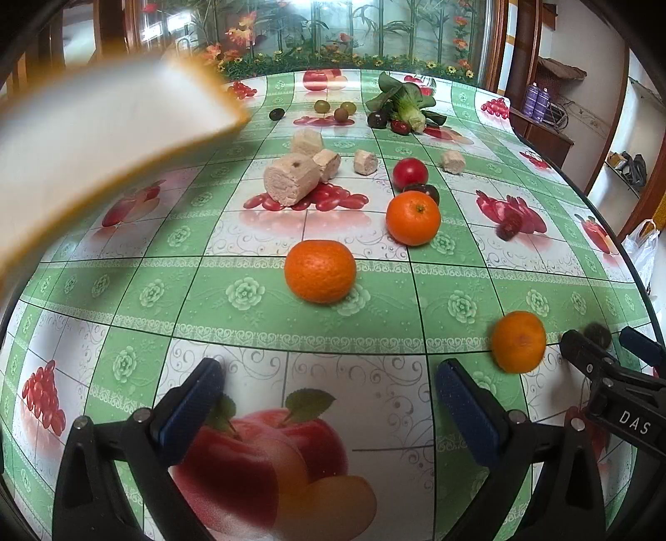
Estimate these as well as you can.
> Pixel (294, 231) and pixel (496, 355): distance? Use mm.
144 mm
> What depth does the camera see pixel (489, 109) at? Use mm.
377 mm
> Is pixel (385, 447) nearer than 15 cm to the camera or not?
Yes
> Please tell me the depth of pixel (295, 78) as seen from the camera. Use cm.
39 cm
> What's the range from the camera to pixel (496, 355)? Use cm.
11 cm
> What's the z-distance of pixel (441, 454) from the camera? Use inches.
3 in
